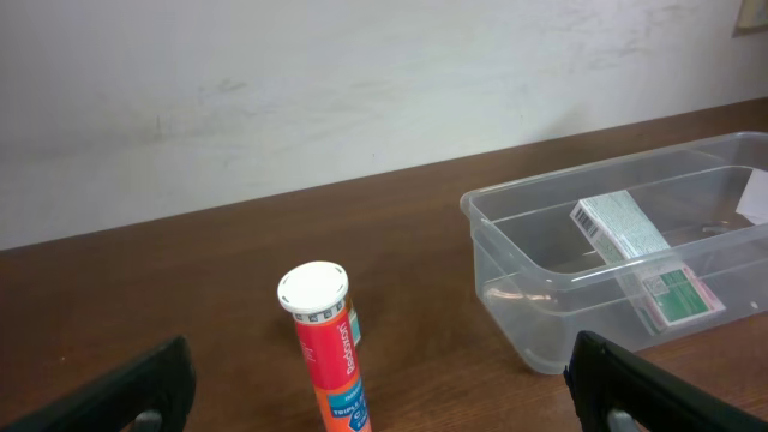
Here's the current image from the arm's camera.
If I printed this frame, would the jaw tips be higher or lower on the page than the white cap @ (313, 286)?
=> lower
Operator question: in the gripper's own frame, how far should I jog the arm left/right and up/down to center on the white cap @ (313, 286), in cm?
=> 3.3 cm left and 3.8 cm down
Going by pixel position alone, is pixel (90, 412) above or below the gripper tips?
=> below
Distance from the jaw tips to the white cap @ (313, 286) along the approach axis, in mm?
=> 80 mm
